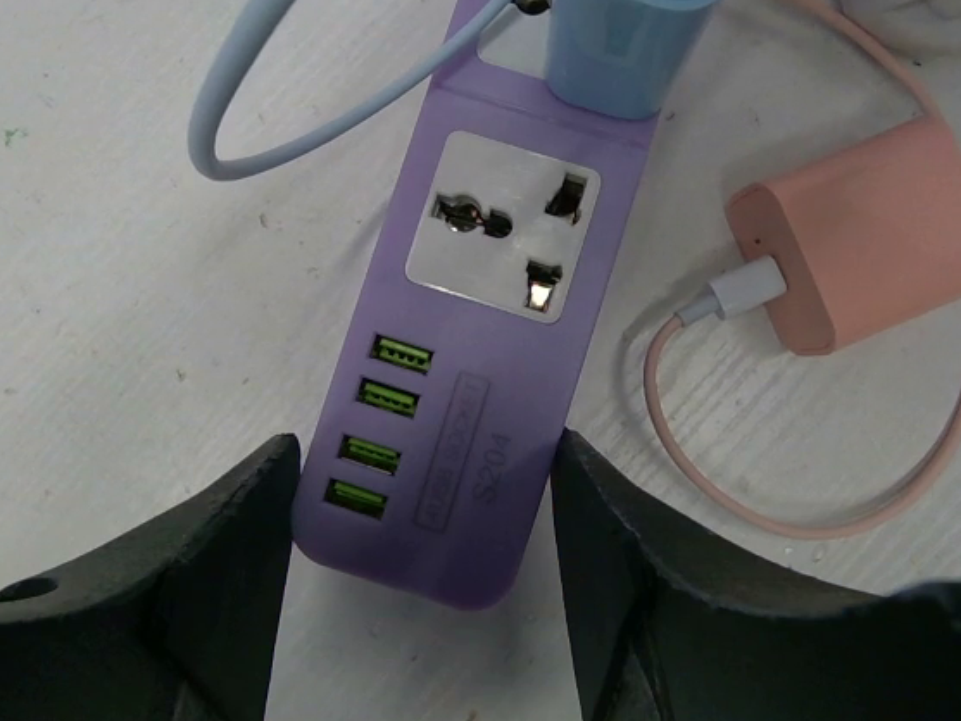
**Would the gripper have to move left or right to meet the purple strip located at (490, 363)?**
right

